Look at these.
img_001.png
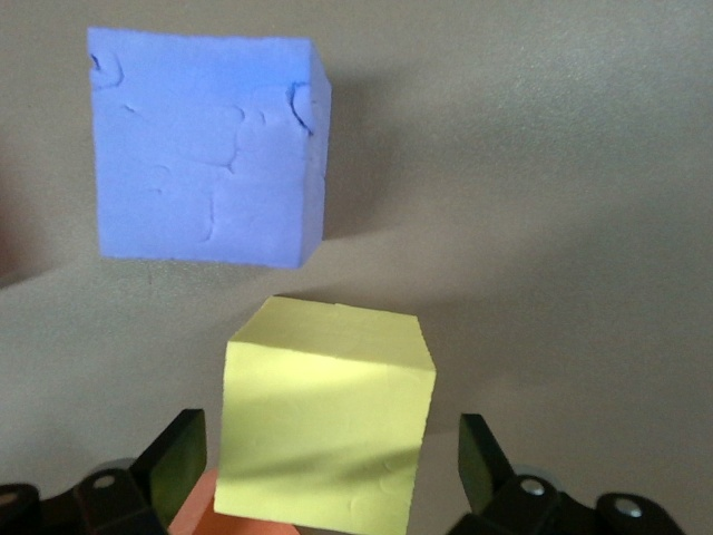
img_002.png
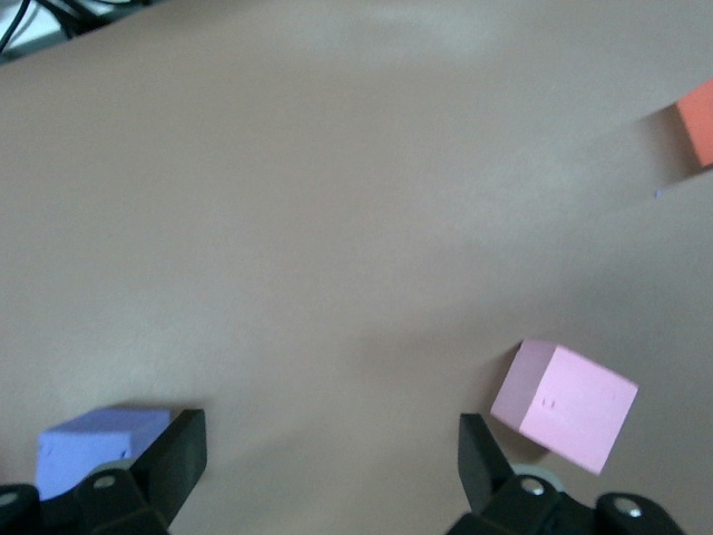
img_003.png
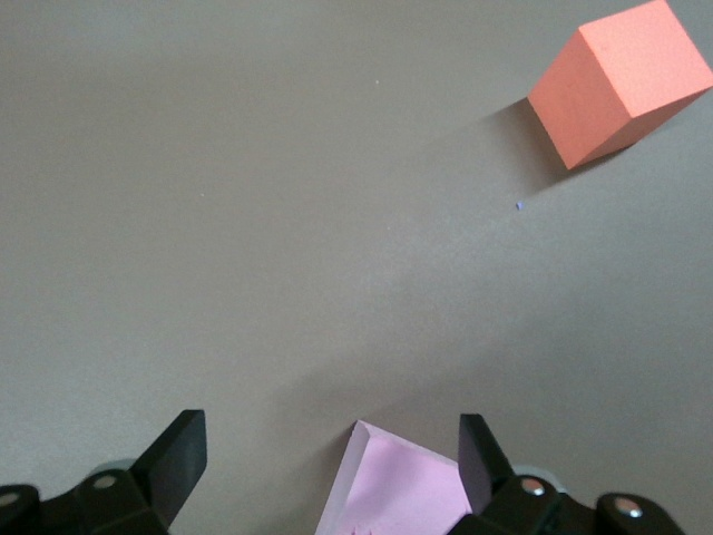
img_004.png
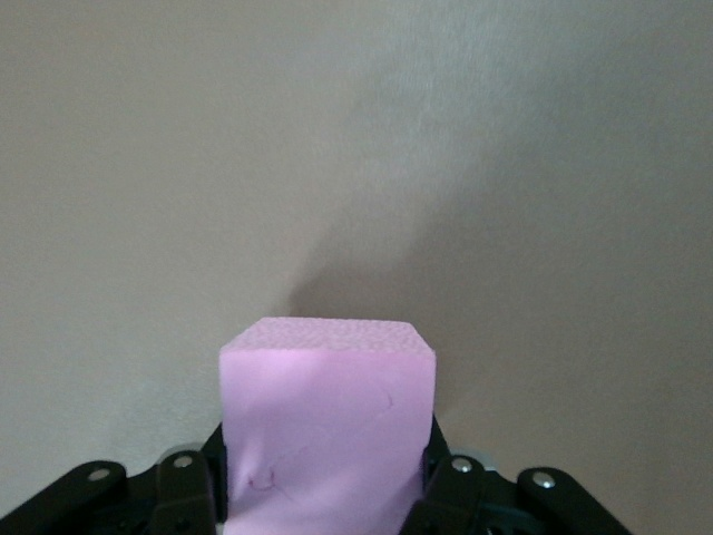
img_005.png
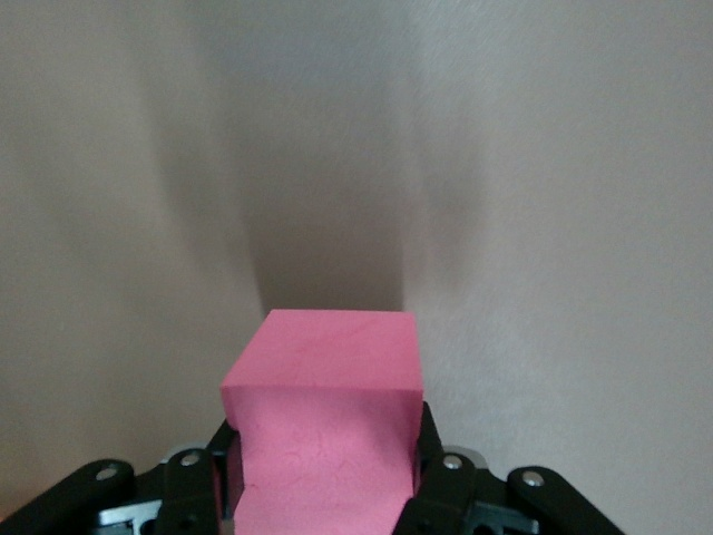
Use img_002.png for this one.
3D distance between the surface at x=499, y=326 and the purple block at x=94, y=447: 11.8 in
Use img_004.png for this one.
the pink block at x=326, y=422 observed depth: 4.7 in
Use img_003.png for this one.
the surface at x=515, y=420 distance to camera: 9.6 in
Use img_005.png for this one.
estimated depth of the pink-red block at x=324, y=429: 5.0 in
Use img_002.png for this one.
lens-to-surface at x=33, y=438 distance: 13.1 in
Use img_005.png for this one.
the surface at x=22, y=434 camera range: 9.9 in
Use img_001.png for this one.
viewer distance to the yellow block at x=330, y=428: 5.2 in
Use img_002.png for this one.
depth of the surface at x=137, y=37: 14.1 in
